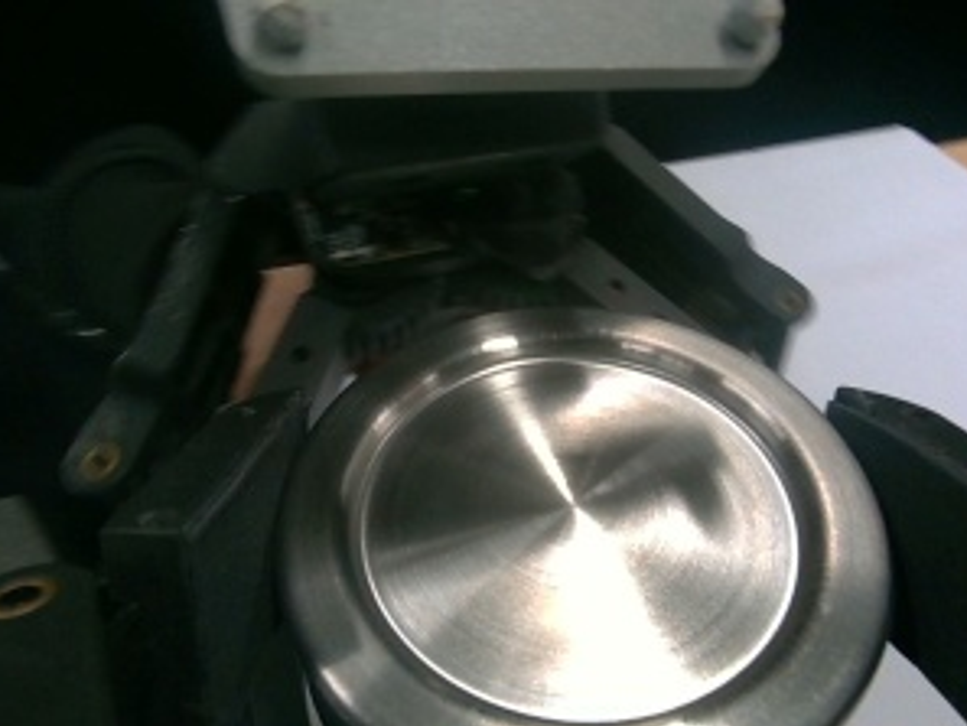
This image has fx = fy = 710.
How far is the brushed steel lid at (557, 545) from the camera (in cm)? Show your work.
Real span ≈ 6.4 cm
Opposite edges: (284, 545), (883, 545)
Span in the image = 883 - 284 = 599 px
Distance from the camera = focal length * real span / span in the image = 710 * 6.4 / 599 = 7.6 cm
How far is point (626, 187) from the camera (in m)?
0.13
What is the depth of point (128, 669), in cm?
6.2
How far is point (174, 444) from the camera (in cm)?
12.1
